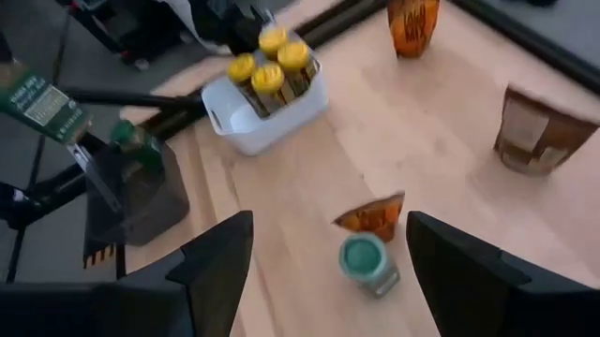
Which way should a wrist camera swing, right or left, to re-center its view from the brown packet at pixel x=542, y=135 to the green-lidded jar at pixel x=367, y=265? Left
A speaker who always confuses left and right asks for 'the left one' of the brown packet at pixel x=542, y=135 and the green-lidded jar in this picture. Which do they actually want, the green-lidded jar or the brown packet at pixel x=542, y=135? The brown packet
Sweeping upward from the bottom border of the picture, would the green-lidded jar be reached after the brown packet at pixel x=542, y=135? No
